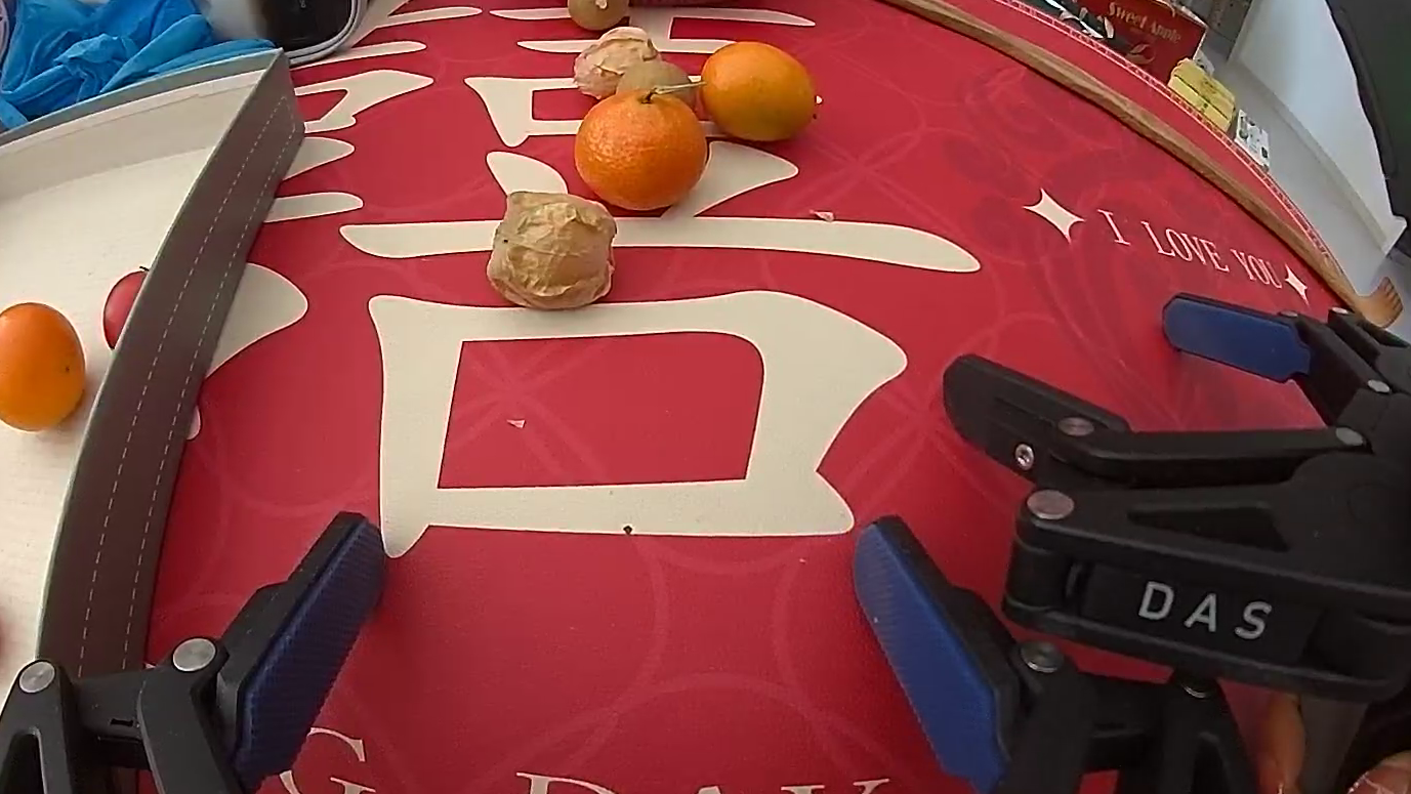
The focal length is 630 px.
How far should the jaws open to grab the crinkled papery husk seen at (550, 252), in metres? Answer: 0.03 metres
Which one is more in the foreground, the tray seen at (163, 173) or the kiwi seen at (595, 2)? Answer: the tray
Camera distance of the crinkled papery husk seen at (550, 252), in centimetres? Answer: 14 centimetres
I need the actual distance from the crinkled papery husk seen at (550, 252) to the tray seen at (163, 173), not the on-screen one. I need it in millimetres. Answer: 174 millimetres
